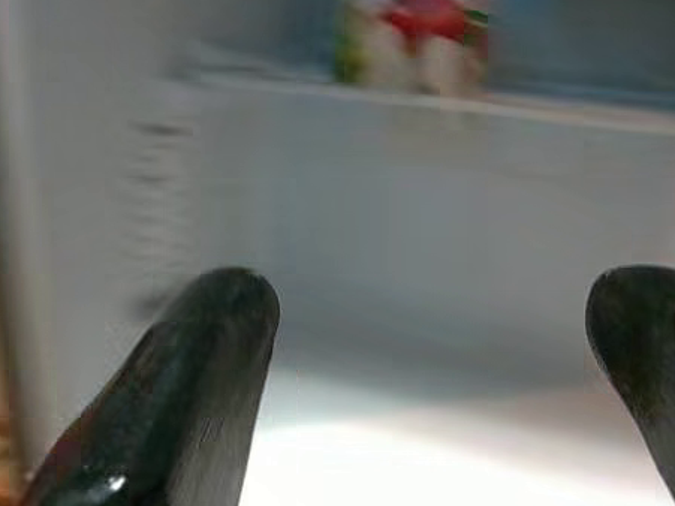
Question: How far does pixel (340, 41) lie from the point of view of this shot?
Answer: 0.308 m

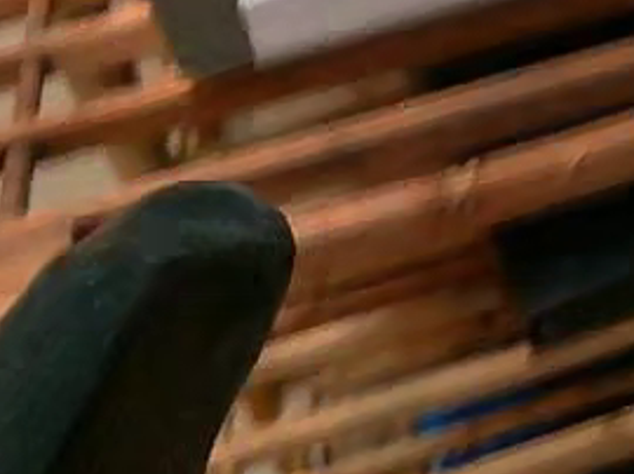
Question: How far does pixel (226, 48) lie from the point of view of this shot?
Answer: 0.249 m

